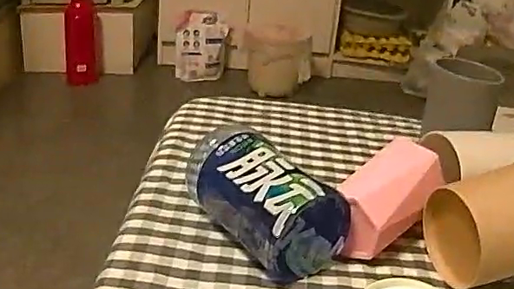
[request] If this photo were printed on thin paper and viewed from the front, which side would the white paper cup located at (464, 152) be on, left or right?
[reply] Right.
[request] To tow the white paper cup further from the centre of the photo, which side of it should the rope be tied to, left or right?
[reply] Right.
